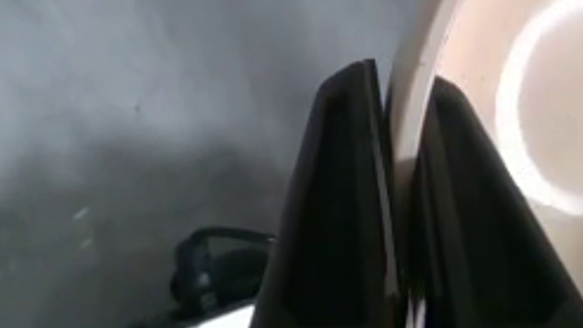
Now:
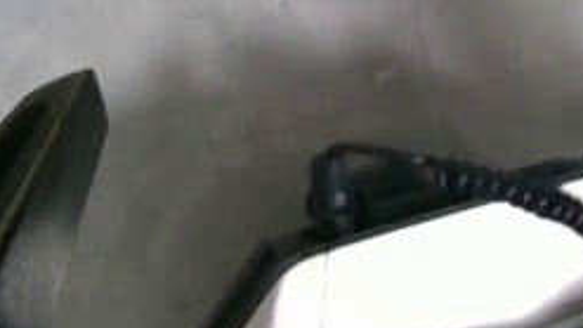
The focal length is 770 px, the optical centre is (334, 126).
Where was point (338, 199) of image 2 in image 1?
[202, 279]
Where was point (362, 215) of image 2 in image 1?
[224, 293]
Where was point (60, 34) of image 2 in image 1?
out of view
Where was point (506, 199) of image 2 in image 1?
hidden
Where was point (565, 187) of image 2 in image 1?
hidden
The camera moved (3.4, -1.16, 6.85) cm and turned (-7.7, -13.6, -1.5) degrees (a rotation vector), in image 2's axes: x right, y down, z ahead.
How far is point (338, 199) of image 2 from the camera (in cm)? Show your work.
In image 1: (202, 279)
Lens distortion: small
Without the rotation = (202, 279) rotated by (7.7, 13.6, 1.5) degrees = (385, 171)
Parallax in x = 385 - 338 = 47 px
Pixels from centre = 385 - 334 = 51 px
Depth = (focal length × move right - pixels from centre × move ahead) / parallax = (770 × 3.4 - 51 × 6.85) / 47 = (2618 - 349.35) / 47 = 2268.65 / 47 = 48.3 cm
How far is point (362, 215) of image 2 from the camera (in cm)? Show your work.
In image 1: (224, 293)
Lens distortion: small
Without the rotation = (224, 293) rotated by (7.7, 13.6, 1.5) degrees = (405, 186)
Parallax in x = 405 - 362 = 43 px
Pixels from centre = 405 - 334 = 71 px
Depth = (focal length × move right - pixels from centre × move ahead) / parallax = (770 × 3.4 - 71 × 6.85) / 43 = (2618 - 486.35) / 43 = 2131.65 / 43 = 49.6 cm
